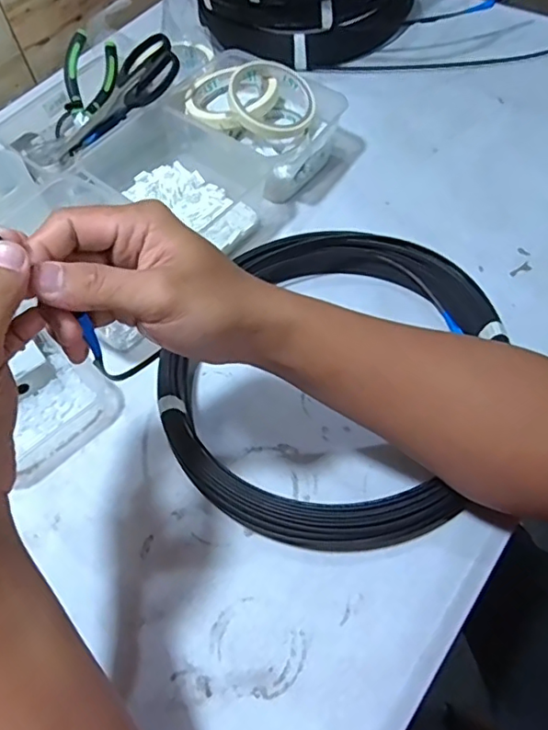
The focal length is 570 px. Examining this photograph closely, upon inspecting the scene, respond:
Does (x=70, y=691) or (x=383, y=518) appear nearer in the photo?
(x=70, y=691)

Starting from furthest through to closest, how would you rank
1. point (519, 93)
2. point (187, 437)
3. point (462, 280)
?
point (519, 93) > point (462, 280) > point (187, 437)

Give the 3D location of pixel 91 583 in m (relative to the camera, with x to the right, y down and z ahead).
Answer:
(-0.134, 0.160, 0.414)

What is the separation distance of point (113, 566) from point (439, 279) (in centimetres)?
35.3

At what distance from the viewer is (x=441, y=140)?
62.4 cm

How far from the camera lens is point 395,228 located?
0.58 m

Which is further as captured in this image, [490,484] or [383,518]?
[383,518]

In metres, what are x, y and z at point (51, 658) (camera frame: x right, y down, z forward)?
(-0.099, 0.131, 0.252)

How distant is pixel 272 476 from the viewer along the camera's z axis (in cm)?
44.6

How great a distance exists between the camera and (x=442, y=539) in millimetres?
404

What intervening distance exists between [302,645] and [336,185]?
1.494 feet

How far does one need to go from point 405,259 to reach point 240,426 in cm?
20.7

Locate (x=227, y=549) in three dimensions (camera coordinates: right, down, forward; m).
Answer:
(-0.035, 0.137, 0.420)

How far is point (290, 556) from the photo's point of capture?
1.354ft

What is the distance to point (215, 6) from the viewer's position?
0.71 meters

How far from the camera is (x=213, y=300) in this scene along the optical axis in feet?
0.92

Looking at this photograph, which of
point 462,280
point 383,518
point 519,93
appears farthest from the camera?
point 519,93

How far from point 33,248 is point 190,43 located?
527 mm

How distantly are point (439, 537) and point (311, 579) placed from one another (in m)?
0.10

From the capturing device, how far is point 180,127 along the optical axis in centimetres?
62.3

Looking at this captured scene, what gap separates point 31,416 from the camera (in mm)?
495

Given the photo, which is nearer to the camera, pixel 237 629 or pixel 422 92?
pixel 237 629

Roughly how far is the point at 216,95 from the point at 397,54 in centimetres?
24.9
